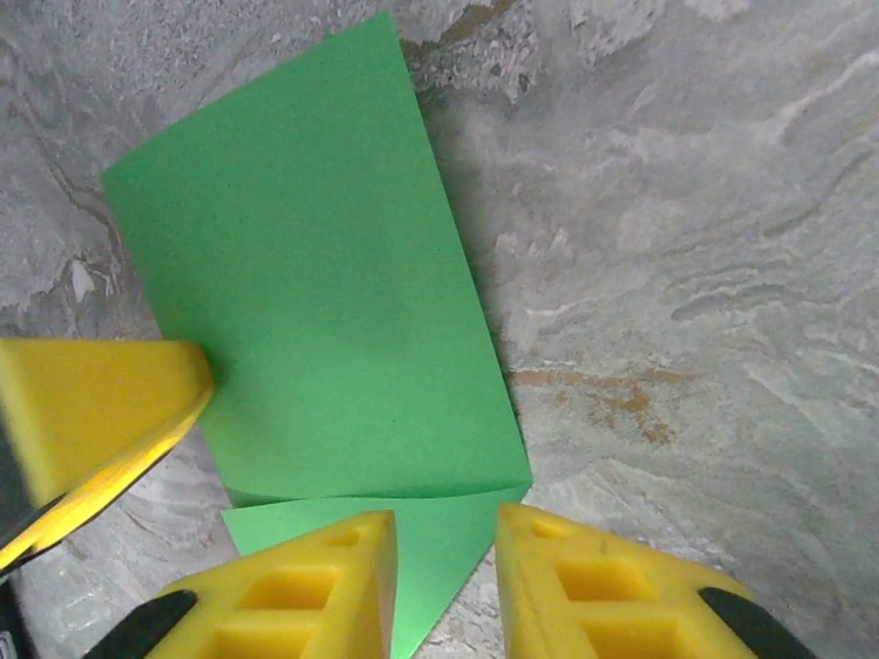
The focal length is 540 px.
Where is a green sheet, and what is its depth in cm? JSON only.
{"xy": [284, 220], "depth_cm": 12.3}
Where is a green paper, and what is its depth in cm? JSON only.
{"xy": [441, 532], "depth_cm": 12.8}
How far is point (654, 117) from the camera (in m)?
0.090
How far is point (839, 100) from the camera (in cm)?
7.5
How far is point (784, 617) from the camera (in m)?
0.091
